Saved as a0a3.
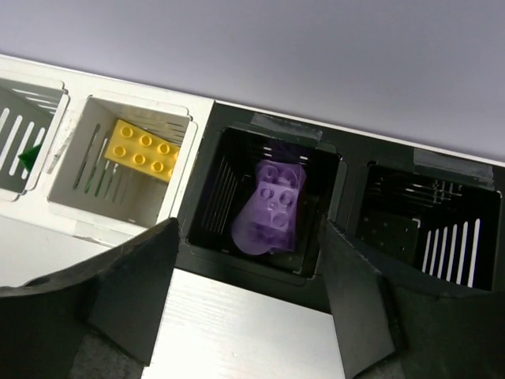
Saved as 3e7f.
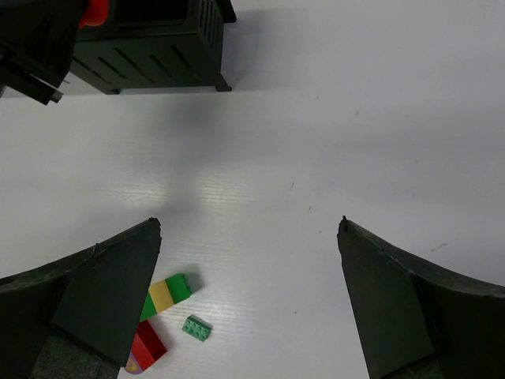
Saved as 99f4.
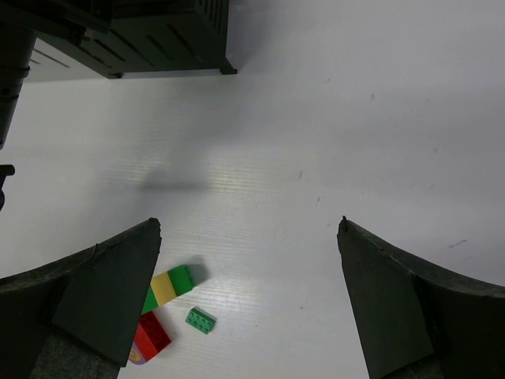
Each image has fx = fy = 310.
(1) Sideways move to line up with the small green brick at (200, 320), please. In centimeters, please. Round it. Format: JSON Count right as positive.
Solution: {"right_cm": -7}
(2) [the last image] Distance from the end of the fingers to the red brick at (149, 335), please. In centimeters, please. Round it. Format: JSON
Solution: {"estimate_cm": 29}
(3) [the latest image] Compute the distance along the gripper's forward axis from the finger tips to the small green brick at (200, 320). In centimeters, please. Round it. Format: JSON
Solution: {"estimate_cm": 3}
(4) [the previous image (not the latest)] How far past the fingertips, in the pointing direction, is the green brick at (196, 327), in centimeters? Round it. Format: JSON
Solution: {"estimate_cm": 3}
